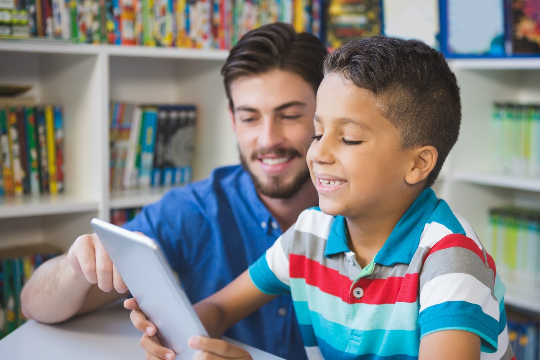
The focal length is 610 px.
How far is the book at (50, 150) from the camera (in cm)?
195.3
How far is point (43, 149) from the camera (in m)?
1.936
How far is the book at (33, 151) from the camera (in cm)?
191.7
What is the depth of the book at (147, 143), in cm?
213.9
